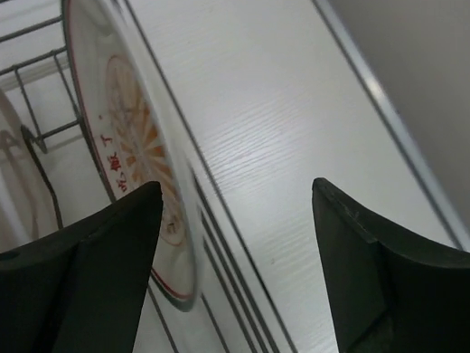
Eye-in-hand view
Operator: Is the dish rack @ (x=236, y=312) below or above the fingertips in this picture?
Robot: below
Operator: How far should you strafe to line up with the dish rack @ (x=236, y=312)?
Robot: 0.5 centimeters to the left
